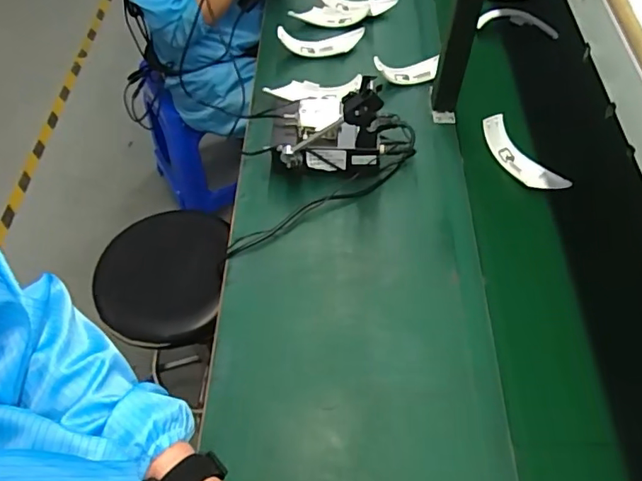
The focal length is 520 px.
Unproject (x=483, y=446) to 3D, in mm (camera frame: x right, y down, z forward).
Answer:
(194, 247, 627)

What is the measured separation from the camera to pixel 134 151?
1927 mm

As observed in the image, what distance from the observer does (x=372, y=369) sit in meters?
0.702

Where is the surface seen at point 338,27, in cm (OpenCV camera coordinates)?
(3.9, -46.5, 112.8)

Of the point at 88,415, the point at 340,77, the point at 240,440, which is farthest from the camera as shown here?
the point at 340,77

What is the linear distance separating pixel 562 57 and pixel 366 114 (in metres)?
0.587

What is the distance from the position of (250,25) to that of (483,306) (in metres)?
0.844

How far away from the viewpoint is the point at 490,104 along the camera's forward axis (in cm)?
101.0

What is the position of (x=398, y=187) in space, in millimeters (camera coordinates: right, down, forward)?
(133, -90, 890)

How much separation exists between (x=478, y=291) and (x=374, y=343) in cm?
17.4

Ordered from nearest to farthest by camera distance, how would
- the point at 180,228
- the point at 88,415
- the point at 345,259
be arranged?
the point at 88,415
the point at 345,259
the point at 180,228

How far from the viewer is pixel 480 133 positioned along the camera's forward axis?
3.110 feet

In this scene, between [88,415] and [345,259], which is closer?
[88,415]

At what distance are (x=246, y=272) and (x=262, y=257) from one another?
1.37 inches

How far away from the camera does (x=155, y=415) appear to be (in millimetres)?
374

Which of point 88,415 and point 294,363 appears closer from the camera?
point 88,415

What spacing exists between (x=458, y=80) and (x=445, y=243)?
315 mm

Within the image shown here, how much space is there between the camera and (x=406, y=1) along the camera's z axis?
1.336 metres

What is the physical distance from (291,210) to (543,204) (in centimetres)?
42.8

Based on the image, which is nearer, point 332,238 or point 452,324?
point 452,324

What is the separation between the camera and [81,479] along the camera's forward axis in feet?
0.924

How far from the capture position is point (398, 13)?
1.243 m

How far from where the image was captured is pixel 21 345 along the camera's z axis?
35.8 cm
